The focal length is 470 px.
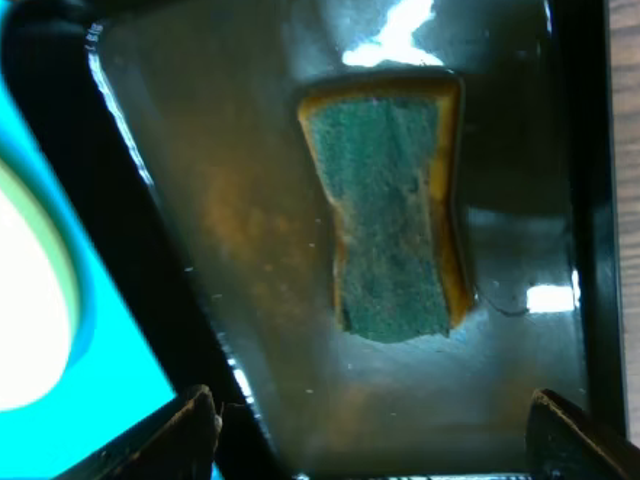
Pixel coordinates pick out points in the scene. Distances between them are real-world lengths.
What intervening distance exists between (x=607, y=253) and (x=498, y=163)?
49 mm

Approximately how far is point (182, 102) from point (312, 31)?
6.2 cm

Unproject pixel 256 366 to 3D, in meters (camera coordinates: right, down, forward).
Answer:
(-0.033, 0.066, 0.251)

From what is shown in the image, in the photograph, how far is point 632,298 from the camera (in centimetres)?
18.4

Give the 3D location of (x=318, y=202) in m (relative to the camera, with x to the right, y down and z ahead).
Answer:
(0.000, -0.016, 0.199)

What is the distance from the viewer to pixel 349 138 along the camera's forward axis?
158mm

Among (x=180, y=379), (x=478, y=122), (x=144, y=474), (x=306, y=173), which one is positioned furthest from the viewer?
(x=180, y=379)

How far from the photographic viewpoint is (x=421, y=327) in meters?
0.187

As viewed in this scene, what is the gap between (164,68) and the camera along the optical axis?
191 mm

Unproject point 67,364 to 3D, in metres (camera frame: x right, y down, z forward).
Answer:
(-0.148, 0.074, 0.294)

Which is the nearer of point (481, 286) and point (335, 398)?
point (481, 286)

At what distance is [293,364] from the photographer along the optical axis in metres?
0.244

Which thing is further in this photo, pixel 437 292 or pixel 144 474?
pixel 437 292

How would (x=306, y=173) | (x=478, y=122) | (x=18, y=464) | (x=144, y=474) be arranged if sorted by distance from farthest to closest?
(x=18, y=464) > (x=306, y=173) > (x=478, y=122) > (x=144, y=474)

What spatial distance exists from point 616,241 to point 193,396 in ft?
0.426

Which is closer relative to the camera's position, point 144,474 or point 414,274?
point 144,474

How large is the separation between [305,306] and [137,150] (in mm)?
101

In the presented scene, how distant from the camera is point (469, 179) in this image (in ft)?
0.575

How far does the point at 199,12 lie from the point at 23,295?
184 millimetres

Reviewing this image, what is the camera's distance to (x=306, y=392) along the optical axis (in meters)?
0.251

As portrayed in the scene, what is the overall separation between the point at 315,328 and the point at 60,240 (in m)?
0.135

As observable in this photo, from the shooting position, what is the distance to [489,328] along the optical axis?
0.666 feet

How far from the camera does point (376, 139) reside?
0.508ft
